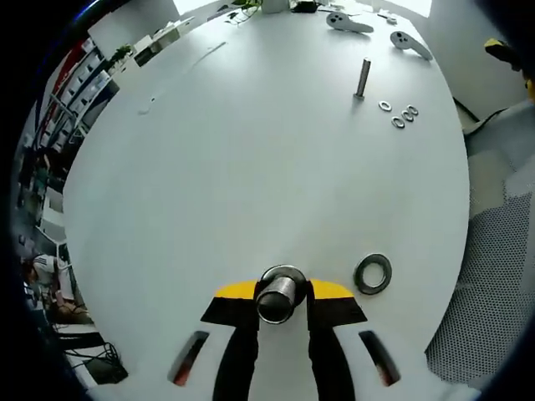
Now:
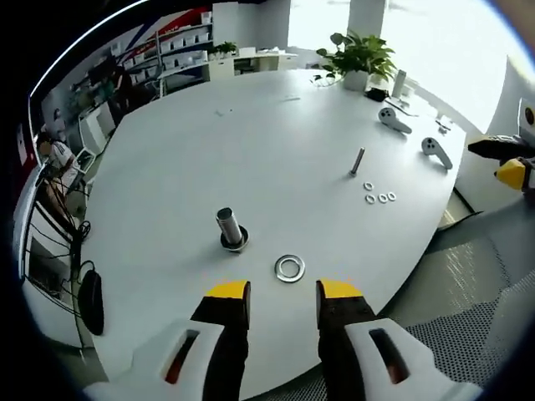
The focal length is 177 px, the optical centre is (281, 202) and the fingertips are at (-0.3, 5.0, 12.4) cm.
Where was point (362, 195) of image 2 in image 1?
[386, 119]
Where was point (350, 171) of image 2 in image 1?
[355, 95]
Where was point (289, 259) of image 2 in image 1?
[370, 263]
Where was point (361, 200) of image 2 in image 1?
[390, 127]
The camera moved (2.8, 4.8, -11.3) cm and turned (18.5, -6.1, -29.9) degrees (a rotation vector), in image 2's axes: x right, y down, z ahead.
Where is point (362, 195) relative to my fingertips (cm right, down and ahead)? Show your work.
Match in image 1: (386, 119)
Lens distortion: too large to triangulate
Depth ~ 27.7 cm
Right of the camera ~ 13.7 cm
Down from the camera ~ -1.3 cm
From the fingertips = (right, down, depth) - fingertips = (13.7, -1.3, 27.7) - (-0.3, 5.0, 12.4) = (14.0, -6.3, 15.3) cm
Is that point where the fingertips would close? no
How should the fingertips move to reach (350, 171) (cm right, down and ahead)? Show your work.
Match in image 1: (355, 95)
Lens distortion: too large to triangulate
Depth ~ 30.6 cm
Right of the camera ~ 12.8 cm
Down from the camera ~ -5.8 cm
From the fingertips = (right, down, depth) - fingertips = (12.8, -5.8, 30.6) - (-0.3, 5.0, 12.4) = (13.1, -10.8, 18.2) cm
Is that point where the fingertips would close? no
